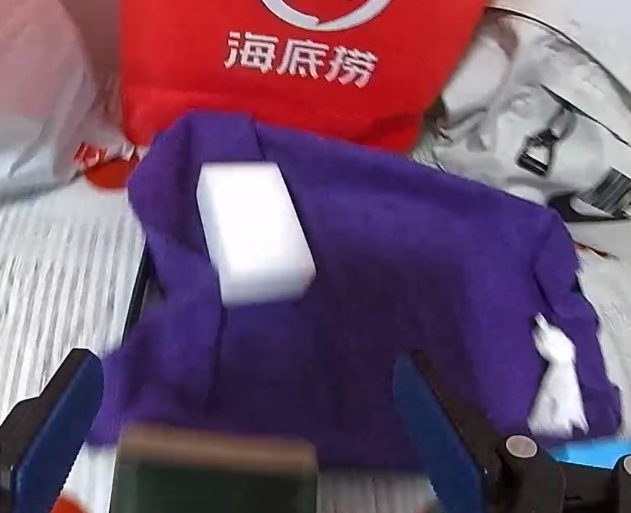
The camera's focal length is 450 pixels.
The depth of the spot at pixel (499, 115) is 326mm.
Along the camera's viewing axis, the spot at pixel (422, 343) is 282mm out.
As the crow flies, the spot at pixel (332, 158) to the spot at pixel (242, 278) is 122mm.
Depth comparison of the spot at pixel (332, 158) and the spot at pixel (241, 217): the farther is the spot at pixel (332, 158).
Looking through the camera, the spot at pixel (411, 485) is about 232mm away.
